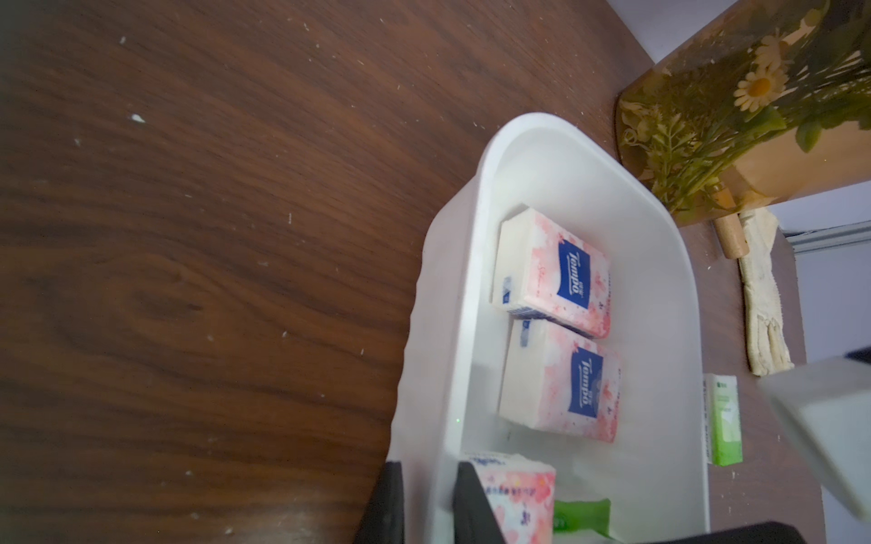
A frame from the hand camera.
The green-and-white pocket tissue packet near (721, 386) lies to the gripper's right.
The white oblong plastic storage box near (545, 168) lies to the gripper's right.
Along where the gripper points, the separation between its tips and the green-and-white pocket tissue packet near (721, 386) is 0.148 m.
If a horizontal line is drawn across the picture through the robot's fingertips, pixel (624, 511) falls below it.
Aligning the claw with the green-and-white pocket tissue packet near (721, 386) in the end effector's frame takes 0.257 m right and 0.103 m down.
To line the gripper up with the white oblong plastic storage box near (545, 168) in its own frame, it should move 0.055 m right and 0.072 m up.
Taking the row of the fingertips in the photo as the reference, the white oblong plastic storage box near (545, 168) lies above it.
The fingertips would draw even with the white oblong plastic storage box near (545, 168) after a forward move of 0.102 m.
